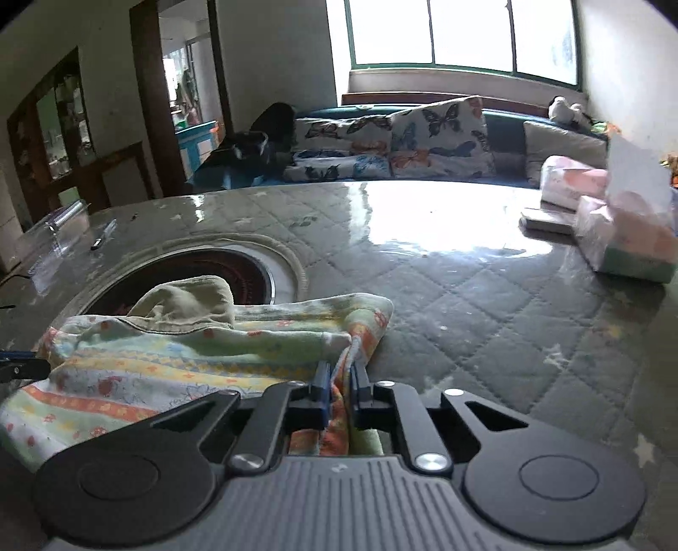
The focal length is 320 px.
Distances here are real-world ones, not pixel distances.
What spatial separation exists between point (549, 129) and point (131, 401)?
6.810 feet

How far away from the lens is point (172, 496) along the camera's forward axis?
41 millimetres

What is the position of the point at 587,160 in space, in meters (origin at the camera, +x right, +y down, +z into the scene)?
(1.463, -0.784, 1.291)

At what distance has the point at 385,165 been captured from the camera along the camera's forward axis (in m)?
1.58

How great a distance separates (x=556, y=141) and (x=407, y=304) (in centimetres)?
187.5

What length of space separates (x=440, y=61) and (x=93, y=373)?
2853mm

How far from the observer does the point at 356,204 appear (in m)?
0.41

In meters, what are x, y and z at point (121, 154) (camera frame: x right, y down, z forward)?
(-1.880, -1.203, 2.031)

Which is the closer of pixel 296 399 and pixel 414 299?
pixel 296 399

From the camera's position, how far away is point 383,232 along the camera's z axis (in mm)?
333

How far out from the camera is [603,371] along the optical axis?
152mm

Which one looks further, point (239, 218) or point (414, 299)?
point (239, 218)

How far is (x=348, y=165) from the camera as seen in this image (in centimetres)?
156.7

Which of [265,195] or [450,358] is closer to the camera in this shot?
[450,358]

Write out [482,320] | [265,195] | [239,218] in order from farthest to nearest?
[265,195], [239,218], [482,320]

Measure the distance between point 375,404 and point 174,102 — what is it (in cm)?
419.7

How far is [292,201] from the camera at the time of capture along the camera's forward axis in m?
0.44

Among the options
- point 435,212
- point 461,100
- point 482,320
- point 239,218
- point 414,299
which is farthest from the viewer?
point 461,100

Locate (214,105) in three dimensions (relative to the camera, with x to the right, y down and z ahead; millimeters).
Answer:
(-1713, -2568, 3497)

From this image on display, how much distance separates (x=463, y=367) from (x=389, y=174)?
5.105 feet

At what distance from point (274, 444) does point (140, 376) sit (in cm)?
15.2

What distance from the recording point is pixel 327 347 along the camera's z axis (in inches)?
6.40

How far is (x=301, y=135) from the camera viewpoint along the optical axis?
1.70 m
